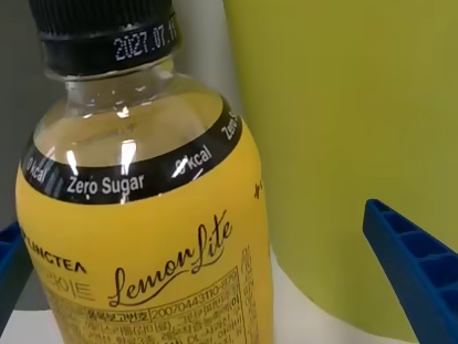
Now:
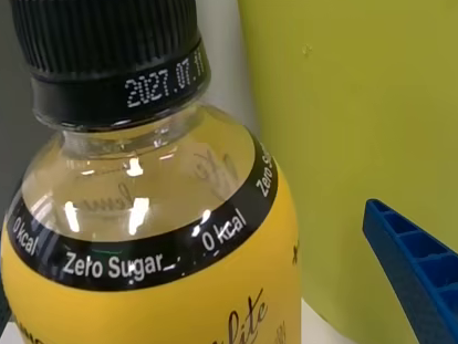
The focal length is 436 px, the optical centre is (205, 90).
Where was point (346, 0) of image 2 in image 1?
out of view
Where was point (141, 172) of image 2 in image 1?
[127, 114]
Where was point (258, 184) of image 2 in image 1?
[223, 129]
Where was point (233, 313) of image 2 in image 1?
[202, 226]
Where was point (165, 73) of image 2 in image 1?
[144, 34]
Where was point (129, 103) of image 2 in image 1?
[117, 57]
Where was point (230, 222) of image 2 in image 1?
[198, 155]
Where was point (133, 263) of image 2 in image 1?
[121, 182]
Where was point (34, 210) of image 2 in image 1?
[45, 151]
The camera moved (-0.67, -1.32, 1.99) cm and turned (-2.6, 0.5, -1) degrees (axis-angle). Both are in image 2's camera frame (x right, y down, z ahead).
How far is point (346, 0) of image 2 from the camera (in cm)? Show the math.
Match in image 1: out of view, so can't triangulate
Depth: about 12.8 cm
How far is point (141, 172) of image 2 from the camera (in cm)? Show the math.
Match in image 1: (127, 114)
Lens distortion: small
Corrected for the turn = (127, 114) rotated by (2.6, -0.5, 1) degrees = (123, 93)
Disparity in y = 93 - 172 = -79 px
Pixels from centre = 93 - 90 = 3 px
Depth = (focal length * move down - pixels from centre * move ahead) / disparity = (436 * (-1.32) - 3 * 1.99) / (-79) = (-575.52 - 5.97) / (-79) = -581.49 / (-79) = 7.4 cm
